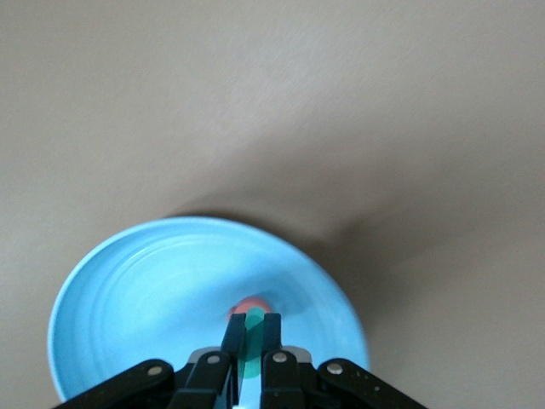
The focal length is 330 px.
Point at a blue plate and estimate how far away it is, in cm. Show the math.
Location: (154, 293)
Edges: (51, 316), (336, 285)
Apparent size = sqrt((336 - 51)^2 + (316 - 285)^2) = 287 px
True size: about 17.2 cm
Distance from the camera = focal length * true size / apparent size = 330 * 17.2 / 287 = 19.8 cm
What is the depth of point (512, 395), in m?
0.218
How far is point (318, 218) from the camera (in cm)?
19.9
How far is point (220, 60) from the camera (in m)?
0.182
